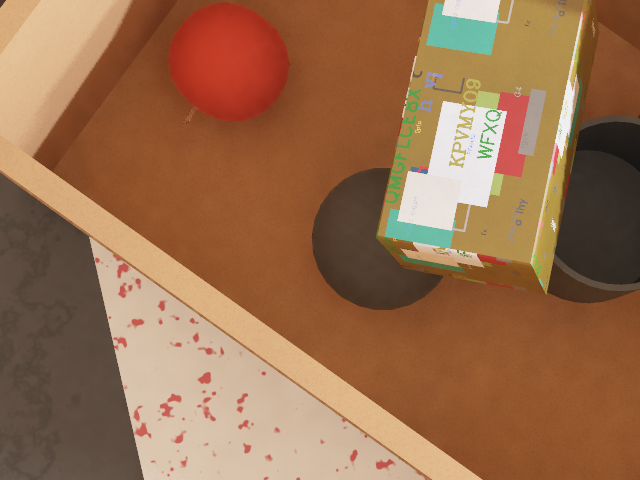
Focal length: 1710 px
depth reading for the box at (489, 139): 29 inches
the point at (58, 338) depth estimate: 35 inches
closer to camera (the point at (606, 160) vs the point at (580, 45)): The point at (580, 45)
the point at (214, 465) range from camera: 35 inches
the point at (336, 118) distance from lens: 35 inches
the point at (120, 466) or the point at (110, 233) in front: The point at (110, 233)
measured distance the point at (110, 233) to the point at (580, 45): 9 inches
